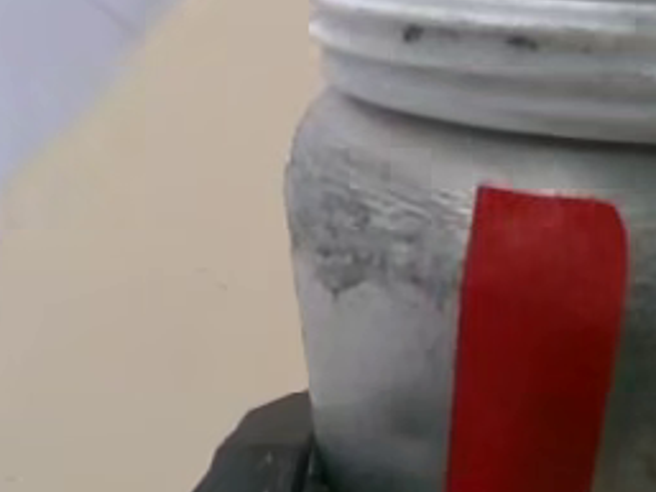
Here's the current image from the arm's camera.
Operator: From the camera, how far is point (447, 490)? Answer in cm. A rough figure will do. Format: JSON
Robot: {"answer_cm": 6}
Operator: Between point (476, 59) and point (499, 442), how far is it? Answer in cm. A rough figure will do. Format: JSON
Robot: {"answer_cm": 2}
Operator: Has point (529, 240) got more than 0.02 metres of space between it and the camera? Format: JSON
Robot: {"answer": true}
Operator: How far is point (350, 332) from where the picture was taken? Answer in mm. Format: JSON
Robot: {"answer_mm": 68}
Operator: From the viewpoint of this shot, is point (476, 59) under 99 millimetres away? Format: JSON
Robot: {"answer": true}
